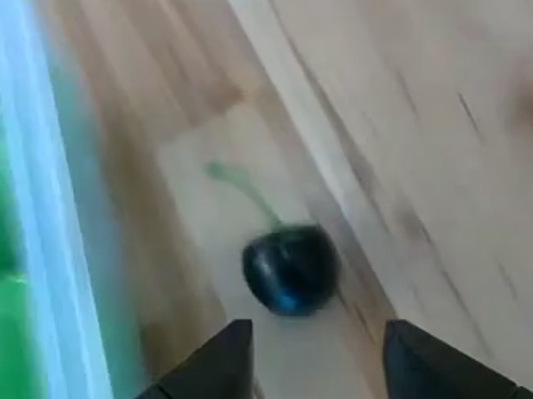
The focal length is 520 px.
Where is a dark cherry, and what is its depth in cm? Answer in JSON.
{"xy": [289, 259], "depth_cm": 13.7}
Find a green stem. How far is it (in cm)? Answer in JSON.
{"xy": [225, 173], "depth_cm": 15.7}
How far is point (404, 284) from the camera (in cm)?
14.4
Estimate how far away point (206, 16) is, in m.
0.17
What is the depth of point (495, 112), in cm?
14.7
